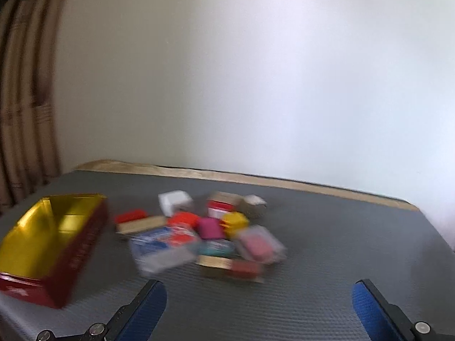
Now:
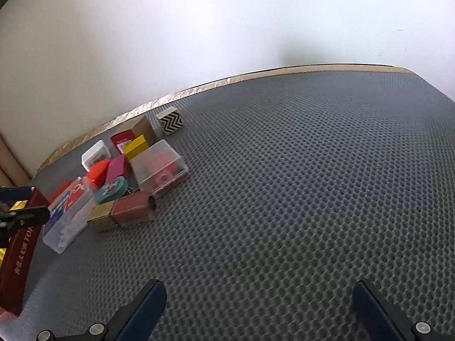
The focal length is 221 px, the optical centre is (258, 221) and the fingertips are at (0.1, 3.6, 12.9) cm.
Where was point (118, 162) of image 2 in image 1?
[214, 224]
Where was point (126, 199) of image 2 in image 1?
[240, 262]
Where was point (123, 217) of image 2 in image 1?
[236, 274]
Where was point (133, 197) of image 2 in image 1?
[249, 264]
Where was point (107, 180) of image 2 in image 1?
[205, 235]
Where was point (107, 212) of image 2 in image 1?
[223, 266]
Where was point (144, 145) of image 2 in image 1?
[246, 223]
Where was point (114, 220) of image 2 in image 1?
[224, 273]
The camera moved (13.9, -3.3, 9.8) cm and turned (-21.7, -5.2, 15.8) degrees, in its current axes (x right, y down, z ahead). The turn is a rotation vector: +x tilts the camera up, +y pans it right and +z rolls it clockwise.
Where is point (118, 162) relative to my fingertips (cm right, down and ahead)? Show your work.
In image 1: (214, 224)
Lens distortion: too large to triangulate
Depth by eye ≈ 25.4 cm
Right of the camera ≈ -19.5 cm
Down from the camera ≈ -8.2 cm
Offset = (right, down, depth) - fingertips = (-19.5, -8.2, 25.4) - (0.1, 3.6, 12.9) = (-19.6, -11.8, 12.5) cm
Between the fingers? no
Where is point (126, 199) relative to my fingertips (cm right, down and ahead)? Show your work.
In image 1: (240, 262)
Lens distortion: too large to triangulate
Depth by eye ≈ 19.1 cm
Right of the camera ≈ -13.2 cm
Down from the camera ≈ -2.2 cm
Offset = (right, down, depth) - fingertips = (-13.2, -2.2, 19.1) - (0.1, 3.6, 12.9) = (-13.3, -5.8, 6.2) cm
Between the fingers? no
